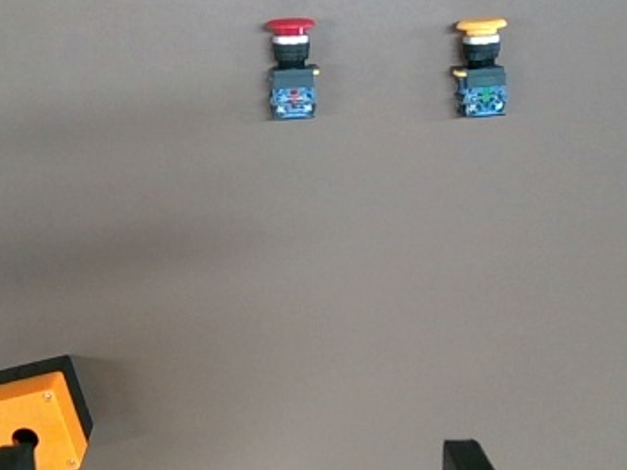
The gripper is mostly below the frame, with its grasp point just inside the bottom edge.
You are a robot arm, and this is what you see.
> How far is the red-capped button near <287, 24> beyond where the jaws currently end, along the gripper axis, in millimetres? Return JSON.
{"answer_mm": 389}
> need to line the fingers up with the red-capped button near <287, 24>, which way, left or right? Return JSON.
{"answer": "right"}
